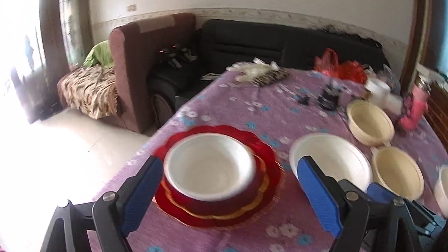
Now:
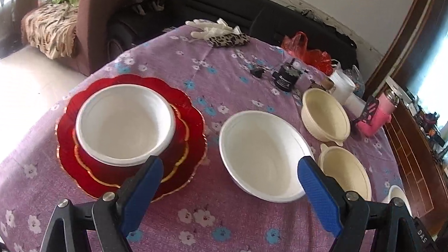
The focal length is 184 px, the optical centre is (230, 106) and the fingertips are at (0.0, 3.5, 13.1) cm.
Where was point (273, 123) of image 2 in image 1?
[329, 141]
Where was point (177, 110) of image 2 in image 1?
[250, 148]
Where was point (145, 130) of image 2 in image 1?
[225, 170]
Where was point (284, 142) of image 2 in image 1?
[342, 155]
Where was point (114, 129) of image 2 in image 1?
[198, 172]
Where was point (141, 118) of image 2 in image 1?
[220, 160]
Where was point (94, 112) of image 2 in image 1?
[179, 161]
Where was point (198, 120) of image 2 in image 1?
[270, 153]
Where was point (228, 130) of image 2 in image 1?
[296, 155]
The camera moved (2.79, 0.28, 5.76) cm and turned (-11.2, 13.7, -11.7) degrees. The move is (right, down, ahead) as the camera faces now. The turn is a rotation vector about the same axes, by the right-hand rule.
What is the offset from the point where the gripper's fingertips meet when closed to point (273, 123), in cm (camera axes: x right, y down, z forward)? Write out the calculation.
In image 1: (329, 141)
Lens distortion: too large to triangulate
Depth ≈ 29.8 cm
Right of the camera = (x − centre x) × depth / focal length = (273 − 230) × 29.8 / 184 = 7.0 cm
Down from the camera = (y − centre y) × depth / focal length = (123 − 106) × 29.8 / 184 = 2.8 cm
From the fingertips = (right, down, depth) − fingertips = (7.0, 2.8, 29.8) − (0.0, 3.5, 13.1) = (7.0, -0.7, 16.7) cm
Between the fingers? no
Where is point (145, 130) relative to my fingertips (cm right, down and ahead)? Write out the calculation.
In image 1: (225, 170)
Lens distortion: too large to triangulate
Depth ≈ 24.7 cm
Right of the camera ≈ -12.5 cm
Down from the camera ≈ 3.6 cm
From the fingertips = (right, down, depth) − fingertips = (-12.5, 3.6, 24.7) − (0.0, 3.5, 13.1) = (-12.5, 0.1, 11.6) cm
Between the fingers? no
